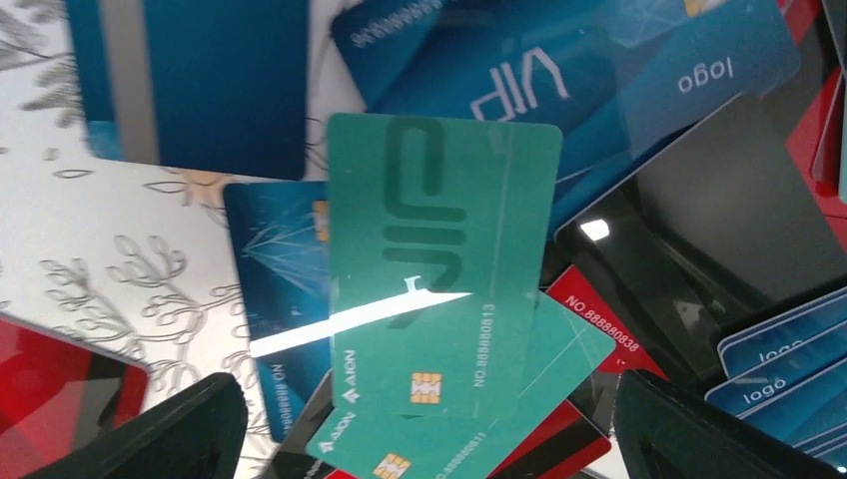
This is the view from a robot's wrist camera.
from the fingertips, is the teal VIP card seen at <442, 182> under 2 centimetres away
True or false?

false

